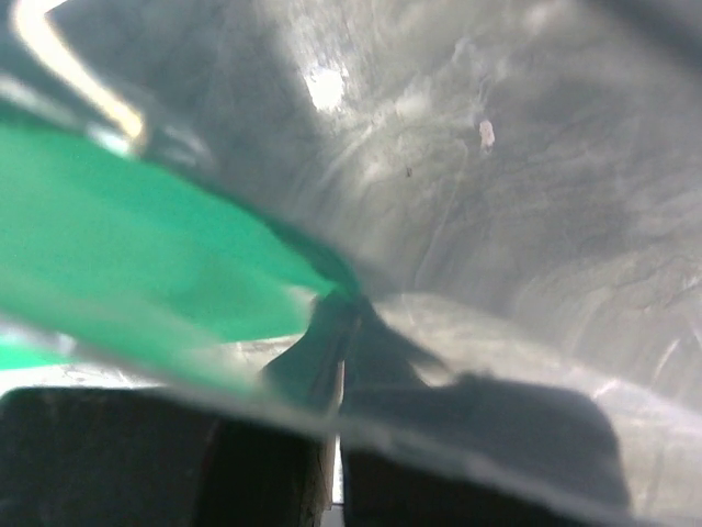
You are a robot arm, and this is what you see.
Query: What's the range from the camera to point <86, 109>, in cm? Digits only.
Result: 11.7
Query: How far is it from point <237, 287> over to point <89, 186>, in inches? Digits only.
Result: 2.3
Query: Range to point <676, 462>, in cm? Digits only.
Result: 20.3
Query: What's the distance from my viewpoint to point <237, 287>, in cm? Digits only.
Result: 16.1
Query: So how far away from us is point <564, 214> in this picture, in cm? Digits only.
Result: 11.7
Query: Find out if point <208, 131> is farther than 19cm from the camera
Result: nope
